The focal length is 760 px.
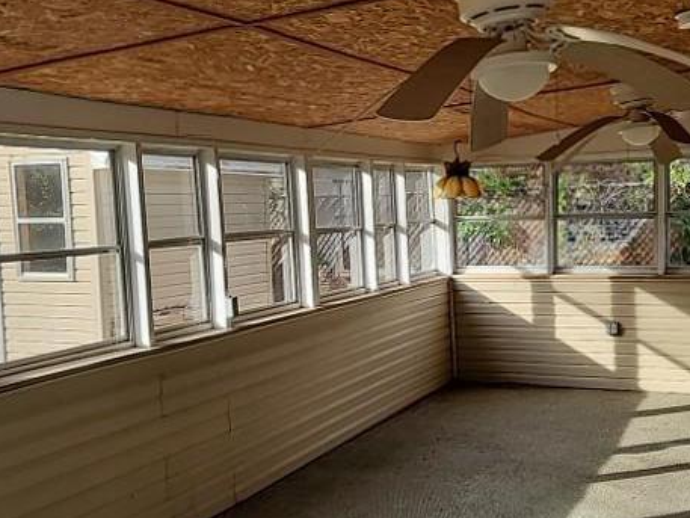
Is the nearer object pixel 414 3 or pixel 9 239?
pixel 414 3

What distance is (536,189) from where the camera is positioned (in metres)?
6.73

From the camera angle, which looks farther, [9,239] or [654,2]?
[9,239]

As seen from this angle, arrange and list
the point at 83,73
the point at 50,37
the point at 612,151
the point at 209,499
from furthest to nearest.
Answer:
the point at 612,151 → the point at 209,499 → the point at 83,73 → the point at 50,37

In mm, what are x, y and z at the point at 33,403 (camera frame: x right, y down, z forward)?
(-1264, 591, 3182)

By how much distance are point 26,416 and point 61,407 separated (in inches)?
6.7

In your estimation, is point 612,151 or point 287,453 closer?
point 287,453

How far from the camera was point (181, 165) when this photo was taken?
4.26m

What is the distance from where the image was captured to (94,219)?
3.72 meters

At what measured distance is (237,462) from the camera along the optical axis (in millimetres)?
4298

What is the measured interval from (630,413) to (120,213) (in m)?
3.98

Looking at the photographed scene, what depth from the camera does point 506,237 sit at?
22.7 feet

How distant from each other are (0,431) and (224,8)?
73.2 inches

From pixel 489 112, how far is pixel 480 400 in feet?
13.6

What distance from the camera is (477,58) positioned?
1979 mm

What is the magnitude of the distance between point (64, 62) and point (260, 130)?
1.83m

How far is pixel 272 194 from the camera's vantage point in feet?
16.3

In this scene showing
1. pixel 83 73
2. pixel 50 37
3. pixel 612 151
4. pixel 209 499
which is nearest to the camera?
pixel 50 37

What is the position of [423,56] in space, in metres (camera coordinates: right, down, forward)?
(0.34, -0.87, 3.28)

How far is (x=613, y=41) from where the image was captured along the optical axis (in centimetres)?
195

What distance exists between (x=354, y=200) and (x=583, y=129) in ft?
8.72

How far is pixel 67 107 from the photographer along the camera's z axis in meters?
3.44

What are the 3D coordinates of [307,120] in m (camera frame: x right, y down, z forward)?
(-0.23, -0.85, 4.70)
